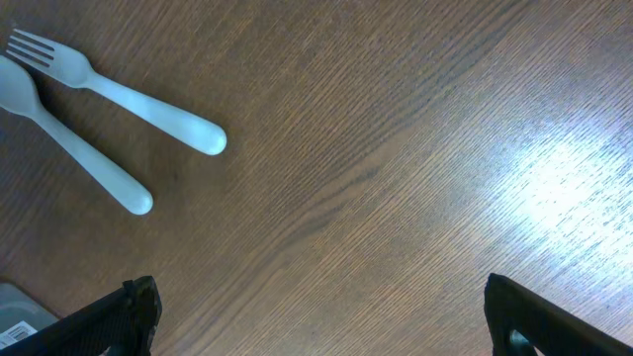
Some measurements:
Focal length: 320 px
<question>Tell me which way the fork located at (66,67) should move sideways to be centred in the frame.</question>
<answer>right</answer>
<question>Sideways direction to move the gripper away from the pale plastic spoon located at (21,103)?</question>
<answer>right</answer>
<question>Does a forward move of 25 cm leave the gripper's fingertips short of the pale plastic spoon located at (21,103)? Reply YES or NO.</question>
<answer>NO</answer>
